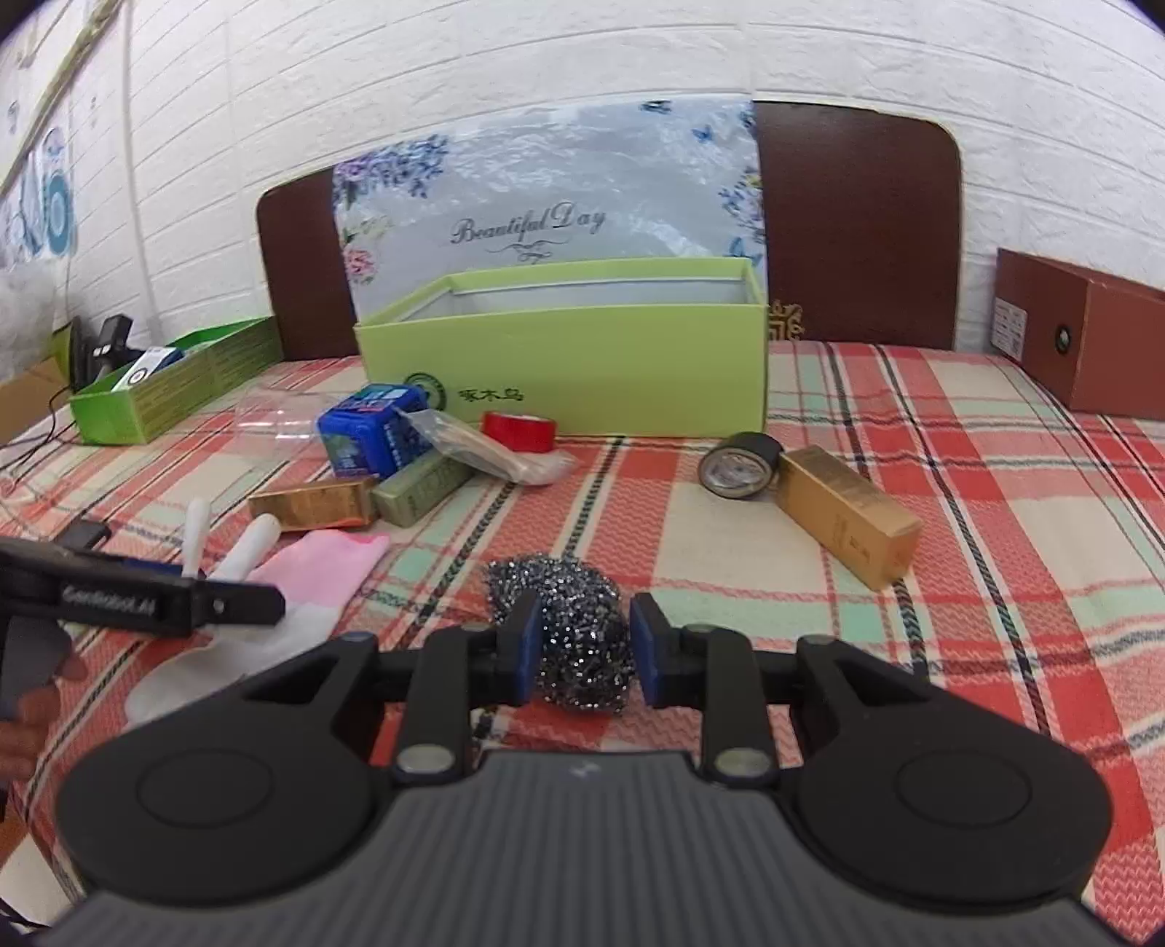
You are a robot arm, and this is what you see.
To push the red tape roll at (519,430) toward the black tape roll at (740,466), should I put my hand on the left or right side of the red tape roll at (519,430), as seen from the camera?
Left.

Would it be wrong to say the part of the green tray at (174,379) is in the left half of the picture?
No.

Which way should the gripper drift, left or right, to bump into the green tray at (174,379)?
Left.

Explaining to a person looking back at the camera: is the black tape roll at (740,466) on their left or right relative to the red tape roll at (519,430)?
Left.

